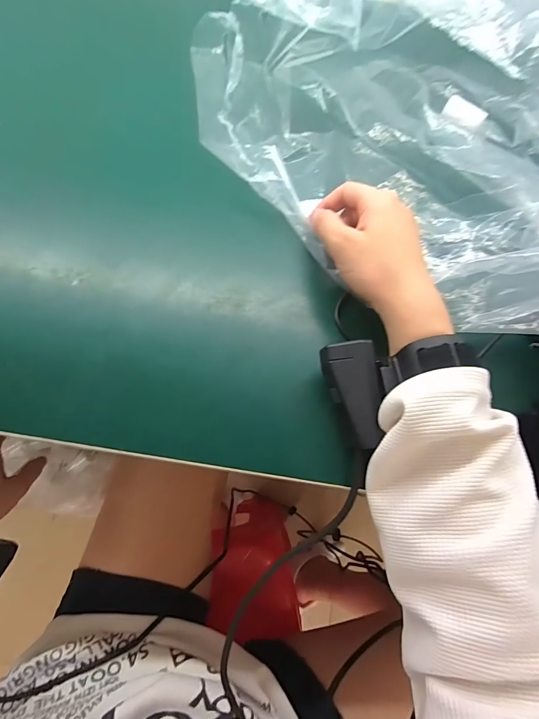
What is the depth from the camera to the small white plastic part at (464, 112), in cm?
36.6
